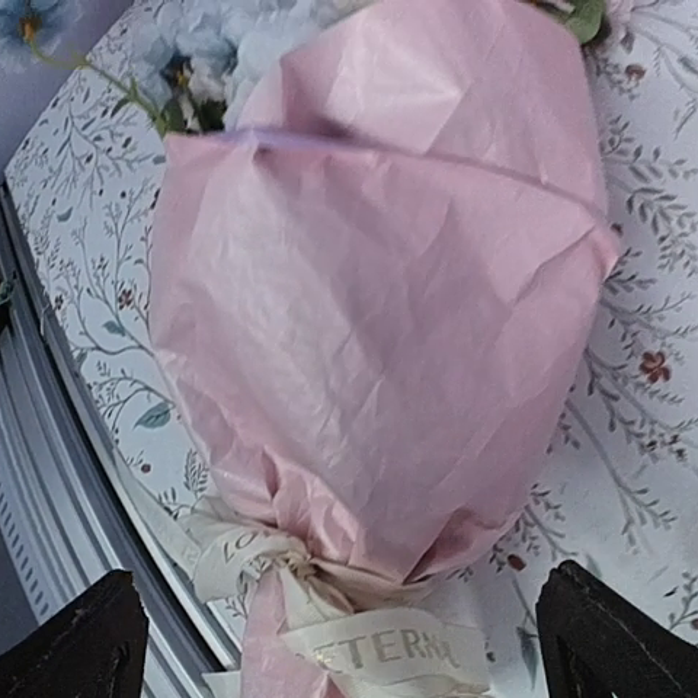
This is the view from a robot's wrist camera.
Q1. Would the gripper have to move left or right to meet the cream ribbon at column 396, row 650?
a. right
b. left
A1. a

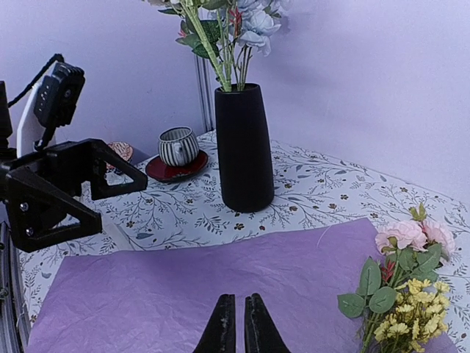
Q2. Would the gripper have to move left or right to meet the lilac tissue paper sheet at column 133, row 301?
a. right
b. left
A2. b

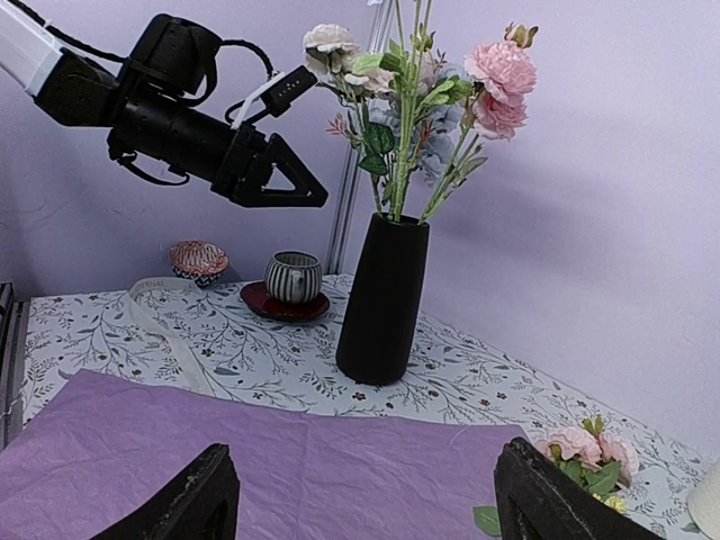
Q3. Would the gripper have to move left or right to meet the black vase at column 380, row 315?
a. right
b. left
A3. a

